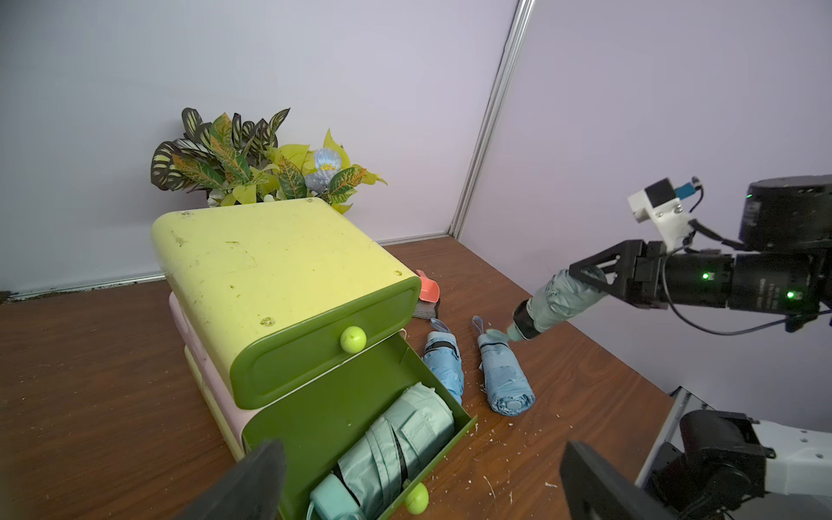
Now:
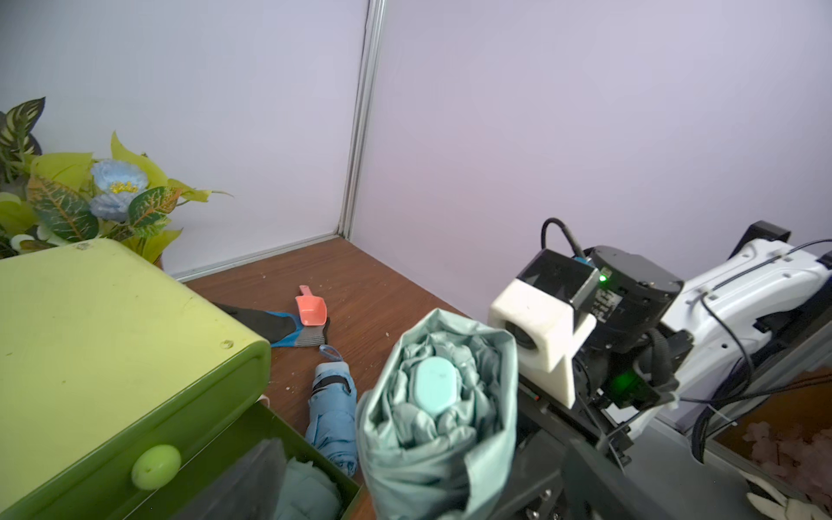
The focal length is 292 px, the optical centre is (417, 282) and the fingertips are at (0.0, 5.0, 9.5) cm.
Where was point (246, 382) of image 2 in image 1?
[402, 307]
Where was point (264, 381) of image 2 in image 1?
[410, 314]
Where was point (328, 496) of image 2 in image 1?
[446, 417]
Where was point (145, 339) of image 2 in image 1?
[350, 258]
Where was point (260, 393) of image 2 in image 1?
[406, 322]
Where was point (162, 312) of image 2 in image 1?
[357, 245]
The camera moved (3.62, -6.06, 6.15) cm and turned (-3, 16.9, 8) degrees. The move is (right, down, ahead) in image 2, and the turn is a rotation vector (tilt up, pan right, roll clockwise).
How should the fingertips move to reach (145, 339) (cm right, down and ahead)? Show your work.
Match in image 1: (350, 258)
Lens distortion: small
With the camera's turn undone = (350, 258) rotated by (3, -16.9, -8) degrees = (245, 256)
Parallax in x = 245 − 145 = 100 px
Pixels from centre = 245 − 417 = -172 px
Depth = (focal length × move right − pixels from centre × move ahead) ÷ parallax = (292 × 3.62 − (-172) × 6.15) ÷ 100 = (1057.04 − (-1057.8)) ÷ 100 = 2114.84 ÷ 100 = 21.1 cm
Right of the camera ≈ -19.7 cm
Down from the camera ≈ 3.8 cm
From the fingertips = (right, down, depth) − fingertips = (-19.7, 3.8, 21.1) − (0.0, 5.0, 9.5) = (-19.7, -1.2, 11.6) cm
Between the fingers? no
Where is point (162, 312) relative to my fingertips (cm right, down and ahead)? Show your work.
Match in image 1: (357, 245)
Lens distortion: small
With the camera's turn undone = (357, 245) rotated by (3, -16.9, -8) degrees = (251, 240)
Parallax in x = 251 − 162 = 89 px
Pixels from centre = 251 − 417 = -166 px
Depth = (focal length × move right − pixels from centre × move ahead) ÷ parallax = (292 × 3.62 − (-166) × 6.15) ÷ 89 = (1057.04 − (-1020.9)) ÷ 89 = 2077.94 ÷ 89 = 23.3 cm
Right of the camera ≈ -20.4 cm
Down from the camera ≈ 2.2 cm
From the fingertips = (right, down, depth) − fingertips = (-20.4, 2.2, 23.3) − (0.0, 5.0, 9.5) = (-20.4, -2.8, 13.8) cm
Between the fingers? no
